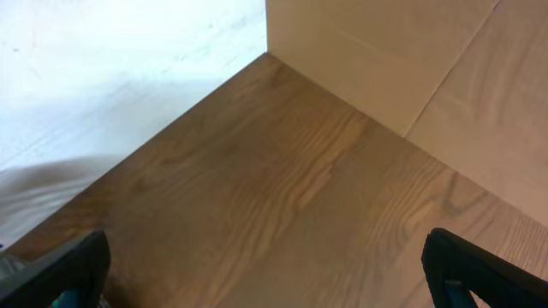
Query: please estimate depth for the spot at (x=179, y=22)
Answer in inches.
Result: roughly 19.8 inches
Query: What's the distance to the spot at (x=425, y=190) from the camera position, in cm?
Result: roughly 54.3 centimeters
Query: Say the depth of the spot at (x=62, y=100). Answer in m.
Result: roughly 0.430 meters
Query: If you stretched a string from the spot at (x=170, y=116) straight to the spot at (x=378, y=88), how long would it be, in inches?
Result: roughly 17.9 inches
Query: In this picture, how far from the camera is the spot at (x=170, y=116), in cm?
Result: roughly 63.0 centimeters
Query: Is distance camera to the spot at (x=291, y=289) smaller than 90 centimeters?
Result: yes
